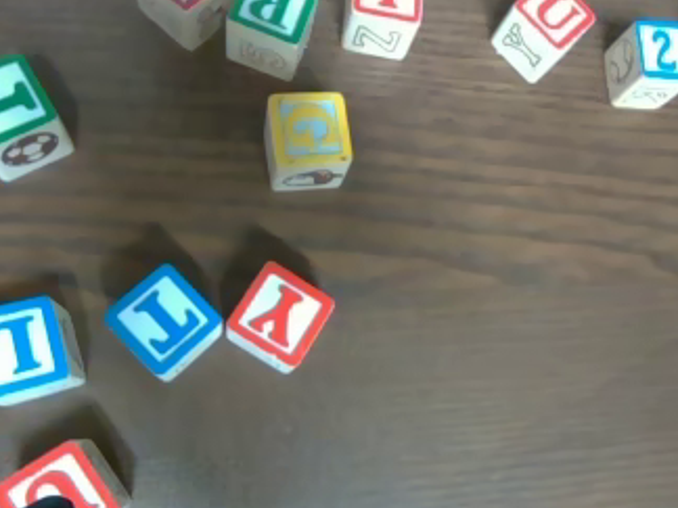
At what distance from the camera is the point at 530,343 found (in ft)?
0.97

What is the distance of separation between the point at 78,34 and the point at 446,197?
0.17 meters

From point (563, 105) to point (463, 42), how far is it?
58 millimetres

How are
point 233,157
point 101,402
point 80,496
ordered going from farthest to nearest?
point 233,157 → point 101,402 → point 80,496

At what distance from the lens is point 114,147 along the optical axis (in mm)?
290

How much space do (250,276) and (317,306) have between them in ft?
0.14

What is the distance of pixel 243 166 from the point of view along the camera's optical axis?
0.30 m

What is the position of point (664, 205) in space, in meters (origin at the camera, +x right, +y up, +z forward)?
(0.161, 0.024, 0.325)

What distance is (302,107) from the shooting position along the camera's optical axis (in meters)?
0.27

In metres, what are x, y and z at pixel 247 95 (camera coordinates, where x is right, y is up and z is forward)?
(-0.039, 0.069, 0.305)

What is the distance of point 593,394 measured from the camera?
11.63 inches

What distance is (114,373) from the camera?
0.877 feet

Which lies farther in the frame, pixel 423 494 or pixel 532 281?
pixel 532 281

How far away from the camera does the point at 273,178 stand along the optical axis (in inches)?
11.26

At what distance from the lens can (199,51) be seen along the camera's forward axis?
30.6 centimetres

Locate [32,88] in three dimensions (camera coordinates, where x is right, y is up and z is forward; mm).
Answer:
(-110, 59, 259)

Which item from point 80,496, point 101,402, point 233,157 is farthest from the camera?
point 233,157

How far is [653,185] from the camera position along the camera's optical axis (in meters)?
0.33

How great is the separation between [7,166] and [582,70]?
10.32 inches

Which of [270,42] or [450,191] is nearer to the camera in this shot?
[270,42]

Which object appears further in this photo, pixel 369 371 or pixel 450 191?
pixel 450 191

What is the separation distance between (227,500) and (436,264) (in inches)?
5.14

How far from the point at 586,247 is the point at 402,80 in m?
0.12
